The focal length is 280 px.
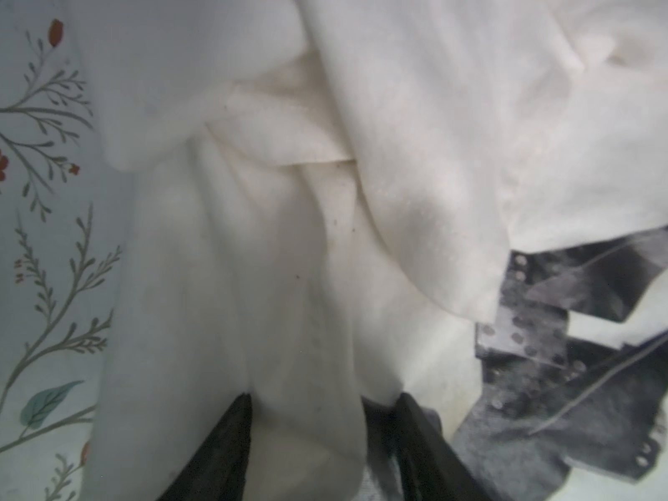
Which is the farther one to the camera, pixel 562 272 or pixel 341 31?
pixel 562 272

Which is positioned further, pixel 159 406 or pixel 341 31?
pixel 159 406

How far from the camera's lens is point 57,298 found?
0.338 ft

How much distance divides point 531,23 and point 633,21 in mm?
29

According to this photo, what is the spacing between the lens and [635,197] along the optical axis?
0.09m

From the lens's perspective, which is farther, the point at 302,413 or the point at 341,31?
the point at 302,413

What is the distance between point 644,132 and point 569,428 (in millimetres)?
90

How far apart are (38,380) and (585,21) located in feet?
0.73

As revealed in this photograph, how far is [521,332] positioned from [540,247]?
2.7 cm

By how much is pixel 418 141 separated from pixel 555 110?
48 mm

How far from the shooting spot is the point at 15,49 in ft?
0.32

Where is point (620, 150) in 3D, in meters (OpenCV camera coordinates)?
(0.088, -0.029, 0.091)

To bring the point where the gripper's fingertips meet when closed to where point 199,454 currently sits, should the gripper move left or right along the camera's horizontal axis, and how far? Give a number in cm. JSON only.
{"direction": "left", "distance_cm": 2.8}

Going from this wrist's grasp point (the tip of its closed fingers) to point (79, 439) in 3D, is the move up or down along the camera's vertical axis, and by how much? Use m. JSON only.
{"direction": "down", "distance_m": 0.018}

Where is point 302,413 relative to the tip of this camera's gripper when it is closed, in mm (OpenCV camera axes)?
(-5, 0, 0)

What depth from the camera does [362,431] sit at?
0.09m

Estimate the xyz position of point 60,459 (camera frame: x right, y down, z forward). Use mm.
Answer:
(-109, 77, 106)

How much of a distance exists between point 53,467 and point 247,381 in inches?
3.58

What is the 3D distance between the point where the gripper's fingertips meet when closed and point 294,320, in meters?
0.03

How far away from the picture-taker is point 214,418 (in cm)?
9.7

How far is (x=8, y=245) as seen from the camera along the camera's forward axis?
0.10m

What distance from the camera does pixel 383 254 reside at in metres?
0.09

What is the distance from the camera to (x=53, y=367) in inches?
4.11

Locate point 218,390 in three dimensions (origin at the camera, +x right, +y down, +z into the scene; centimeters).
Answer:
(-4.1, 4.6, 9.7)

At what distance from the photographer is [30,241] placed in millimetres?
102
